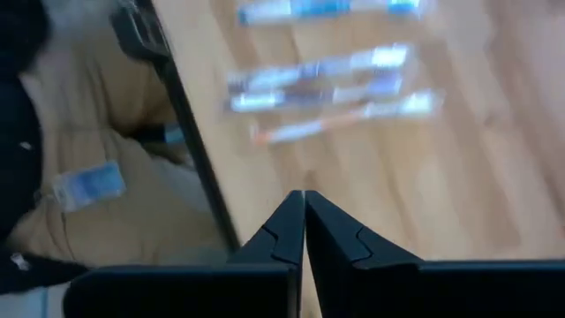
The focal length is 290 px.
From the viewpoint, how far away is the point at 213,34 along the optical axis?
1.053 feet

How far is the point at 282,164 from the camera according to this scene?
0.324 meters

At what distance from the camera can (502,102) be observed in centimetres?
27.0

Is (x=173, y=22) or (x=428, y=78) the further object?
(x=173, y=22)

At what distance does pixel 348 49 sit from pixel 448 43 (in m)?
0.094

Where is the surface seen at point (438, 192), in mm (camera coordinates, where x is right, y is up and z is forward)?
(161, -37, 292)

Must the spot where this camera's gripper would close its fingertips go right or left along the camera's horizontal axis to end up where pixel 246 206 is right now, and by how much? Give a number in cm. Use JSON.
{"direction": "left", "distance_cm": 5.2}

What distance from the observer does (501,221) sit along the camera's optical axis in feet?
0.927

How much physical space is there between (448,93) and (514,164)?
0.094m

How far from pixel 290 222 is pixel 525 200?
1.018 feet

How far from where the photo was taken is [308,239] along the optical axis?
9.5 centimetres

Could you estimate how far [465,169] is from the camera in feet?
0.932

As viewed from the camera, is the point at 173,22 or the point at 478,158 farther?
the point at 173,22

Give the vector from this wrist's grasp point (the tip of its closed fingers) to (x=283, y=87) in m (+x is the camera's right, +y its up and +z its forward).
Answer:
(-0.008, 0.093, 0.204)

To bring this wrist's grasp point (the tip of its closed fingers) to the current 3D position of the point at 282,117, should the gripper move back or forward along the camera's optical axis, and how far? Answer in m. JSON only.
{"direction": "forward", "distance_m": 0.208}

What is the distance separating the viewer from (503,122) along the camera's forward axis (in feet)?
0.893

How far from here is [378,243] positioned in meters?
0.066

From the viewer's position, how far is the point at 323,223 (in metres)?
0.078

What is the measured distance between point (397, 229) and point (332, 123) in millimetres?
133

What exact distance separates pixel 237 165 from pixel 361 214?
150 millimetres

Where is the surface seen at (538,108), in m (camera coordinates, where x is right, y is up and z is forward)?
(0.241, 0.045, 0.265)

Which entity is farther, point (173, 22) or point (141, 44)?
point (173, 22)

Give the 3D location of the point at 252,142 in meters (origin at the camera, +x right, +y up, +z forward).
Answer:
(-0.033, 0.016, 0.328)

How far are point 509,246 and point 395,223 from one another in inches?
4.39

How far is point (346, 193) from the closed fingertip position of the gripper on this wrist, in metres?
0.213
